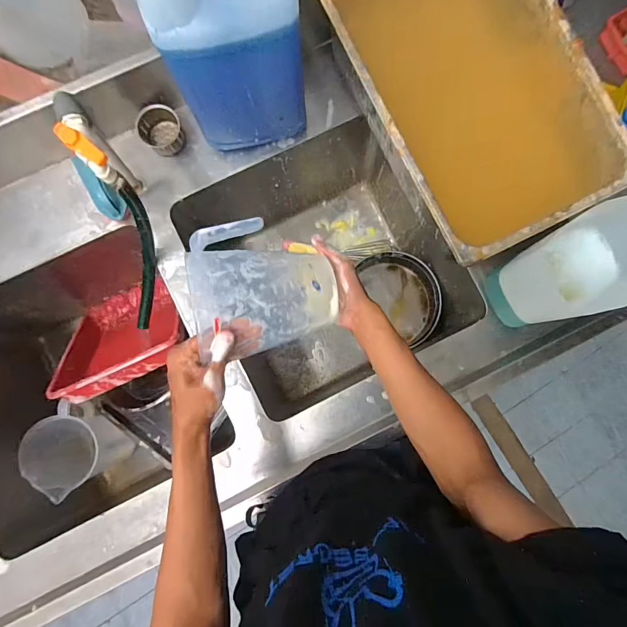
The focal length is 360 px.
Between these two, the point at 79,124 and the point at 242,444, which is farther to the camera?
the point at 242,444

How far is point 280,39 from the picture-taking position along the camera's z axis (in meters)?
0.49

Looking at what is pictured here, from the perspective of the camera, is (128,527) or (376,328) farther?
(128,527)

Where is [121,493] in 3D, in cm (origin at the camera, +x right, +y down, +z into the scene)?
(-48.3, 46.2, 93.4)

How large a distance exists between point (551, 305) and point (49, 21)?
3.111ft

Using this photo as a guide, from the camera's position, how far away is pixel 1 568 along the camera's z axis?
0.63m

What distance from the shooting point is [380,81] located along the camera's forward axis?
712 mm

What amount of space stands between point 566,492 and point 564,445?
0.588 feet

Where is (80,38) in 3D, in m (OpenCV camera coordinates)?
(-0.396, -0.469, 0.685)

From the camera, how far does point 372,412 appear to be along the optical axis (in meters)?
0.64

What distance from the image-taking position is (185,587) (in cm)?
37.5

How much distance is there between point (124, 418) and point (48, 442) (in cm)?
14.2

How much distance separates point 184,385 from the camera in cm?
41.5

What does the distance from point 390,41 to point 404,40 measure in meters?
0.02

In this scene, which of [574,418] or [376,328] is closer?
[376,328]

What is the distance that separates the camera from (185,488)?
40.5 centimetres

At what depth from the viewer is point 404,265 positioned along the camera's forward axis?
912mm

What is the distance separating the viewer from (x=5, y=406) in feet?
2.42

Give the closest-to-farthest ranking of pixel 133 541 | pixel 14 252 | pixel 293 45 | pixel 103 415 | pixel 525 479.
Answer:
1. pixel 293 45
2. pixel 133 541
3. pixel 14 252
4. pixel 103 415
5. pixel 525 479

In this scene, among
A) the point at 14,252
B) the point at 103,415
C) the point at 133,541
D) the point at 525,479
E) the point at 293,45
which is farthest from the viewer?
the point at 525,479

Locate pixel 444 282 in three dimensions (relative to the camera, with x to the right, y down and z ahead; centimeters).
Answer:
(29.3, -6.6, 79.1)

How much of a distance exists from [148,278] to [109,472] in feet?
1.78

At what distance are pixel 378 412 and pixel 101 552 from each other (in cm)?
54.3
